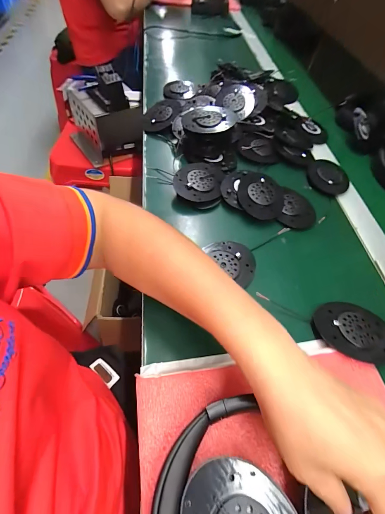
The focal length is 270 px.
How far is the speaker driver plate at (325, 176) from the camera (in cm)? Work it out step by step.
Endpoints: (307, 179), (349, 179)
Real size ≈ 6.9 cm
Size in the image = 349 - 307 = 42 px
Distance = focal length · real size / size in the image = 270 · 6.9 / 42 = 44.4 cm
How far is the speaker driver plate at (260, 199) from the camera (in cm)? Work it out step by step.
Endpoints: (259, 173), (259, 221)
Real size ≈ 7.0 cm
Size in the image = 221 - 173 = 48 px
Distance = focal length · real size / size in the image = 270 · 7.0 / 48 = 39.4 cm
